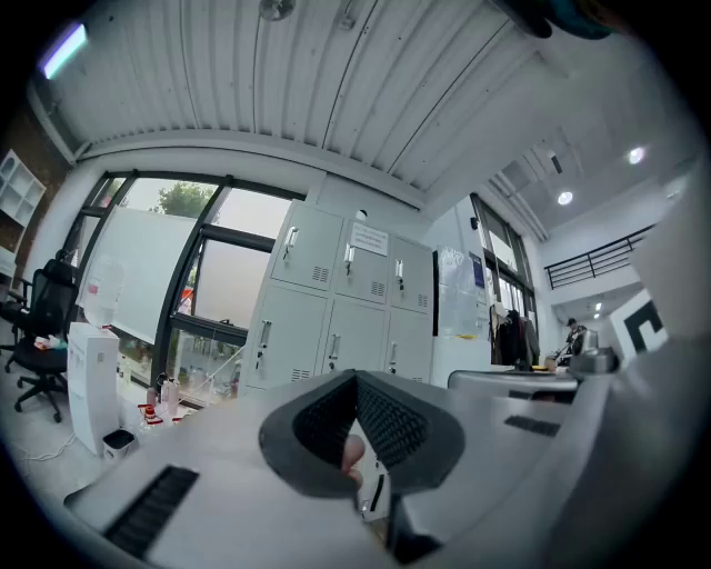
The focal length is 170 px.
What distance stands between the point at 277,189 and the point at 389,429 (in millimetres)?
2146

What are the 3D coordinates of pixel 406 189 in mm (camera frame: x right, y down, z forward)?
(580, -1087, 1684)

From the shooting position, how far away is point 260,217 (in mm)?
1551

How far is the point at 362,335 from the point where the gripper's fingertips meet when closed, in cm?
66.8

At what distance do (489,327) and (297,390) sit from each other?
2497 mm

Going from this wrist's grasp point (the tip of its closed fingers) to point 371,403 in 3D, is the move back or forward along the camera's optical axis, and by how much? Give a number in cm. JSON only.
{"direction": "back", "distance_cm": 2.4}

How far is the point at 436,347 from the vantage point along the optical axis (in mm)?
875

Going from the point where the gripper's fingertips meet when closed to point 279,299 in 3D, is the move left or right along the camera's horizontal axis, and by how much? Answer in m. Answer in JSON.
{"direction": "left", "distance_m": 0.323}

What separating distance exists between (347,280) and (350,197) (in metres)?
1.154

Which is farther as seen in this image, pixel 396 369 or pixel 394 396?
pixel 396 369

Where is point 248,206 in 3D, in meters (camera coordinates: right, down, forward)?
(-1.142, -0.867, 1.536)

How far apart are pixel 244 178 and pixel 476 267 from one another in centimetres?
304.9

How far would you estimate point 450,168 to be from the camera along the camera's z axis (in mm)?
1386

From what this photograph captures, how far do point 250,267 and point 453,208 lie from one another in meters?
2.743

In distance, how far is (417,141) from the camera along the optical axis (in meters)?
1.241

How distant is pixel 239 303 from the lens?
4.473ft

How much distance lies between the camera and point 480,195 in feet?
10.443

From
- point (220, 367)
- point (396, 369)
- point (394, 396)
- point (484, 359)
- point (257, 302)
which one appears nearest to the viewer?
point (394, 396)

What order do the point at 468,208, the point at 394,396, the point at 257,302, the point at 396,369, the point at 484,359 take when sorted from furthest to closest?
1. the point at 468,208
2. the point at 484,359
3. the point at 396,369
4. the point at 257,302
5. the point at 394,396

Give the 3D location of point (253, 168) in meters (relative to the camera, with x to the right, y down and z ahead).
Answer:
(-1.060, -1.250, 1.403)

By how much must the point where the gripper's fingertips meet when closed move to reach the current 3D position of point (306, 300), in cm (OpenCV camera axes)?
(-21.6, 0.9, 59.9)

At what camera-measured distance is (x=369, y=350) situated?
74.7 cm

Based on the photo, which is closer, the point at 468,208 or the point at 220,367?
the point at 220,367

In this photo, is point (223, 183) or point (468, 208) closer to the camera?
point (223, 183)

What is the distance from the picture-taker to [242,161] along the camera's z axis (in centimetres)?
131.5

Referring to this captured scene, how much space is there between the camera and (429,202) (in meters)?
1.674

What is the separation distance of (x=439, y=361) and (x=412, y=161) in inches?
72.16
